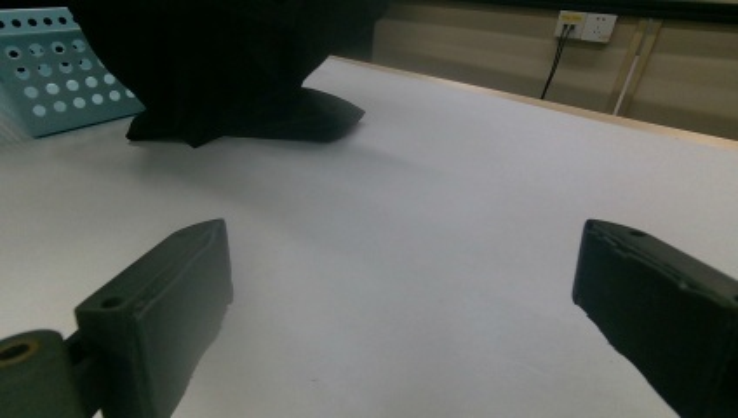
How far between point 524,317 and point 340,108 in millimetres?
252

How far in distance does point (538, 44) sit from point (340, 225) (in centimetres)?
140.9

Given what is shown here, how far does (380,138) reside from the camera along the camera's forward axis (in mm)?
344

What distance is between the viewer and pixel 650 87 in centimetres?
122.5

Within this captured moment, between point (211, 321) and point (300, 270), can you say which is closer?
point (211, 321)

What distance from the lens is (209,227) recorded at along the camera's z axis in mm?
82

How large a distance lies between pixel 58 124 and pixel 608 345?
0.438 m

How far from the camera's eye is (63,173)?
281 millimetres

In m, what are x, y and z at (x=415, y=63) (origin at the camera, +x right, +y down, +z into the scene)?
(0.207, -0.639, 1.667)

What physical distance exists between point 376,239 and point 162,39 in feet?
0.692

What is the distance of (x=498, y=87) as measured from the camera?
1502 mm

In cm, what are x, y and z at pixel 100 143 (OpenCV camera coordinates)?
(-23.2, -5.6, 32.5)

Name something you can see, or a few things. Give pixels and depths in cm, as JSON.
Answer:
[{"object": "garment", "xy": [235, 79], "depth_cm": 29.8}, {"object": "wall socket", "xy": [585, 26], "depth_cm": 122.6}]

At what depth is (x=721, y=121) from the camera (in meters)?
1.156

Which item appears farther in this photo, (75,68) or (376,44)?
(376,44)

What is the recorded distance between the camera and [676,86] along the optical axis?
1.182m

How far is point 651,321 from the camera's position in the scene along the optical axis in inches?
2.78

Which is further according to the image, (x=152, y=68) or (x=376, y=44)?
(x=376, y=44)
